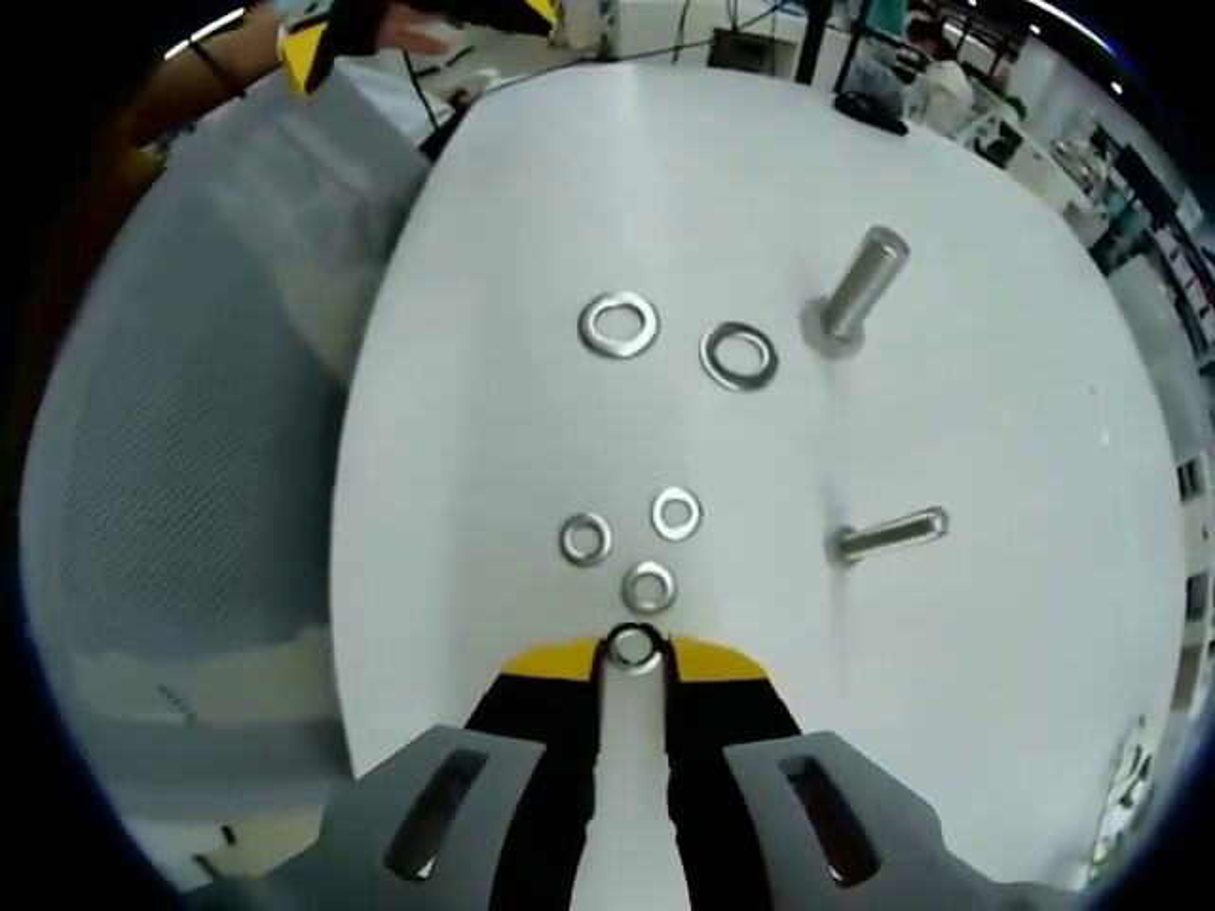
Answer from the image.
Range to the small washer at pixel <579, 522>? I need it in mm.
150 millimeters
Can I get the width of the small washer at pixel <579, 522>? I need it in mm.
19 millimeters
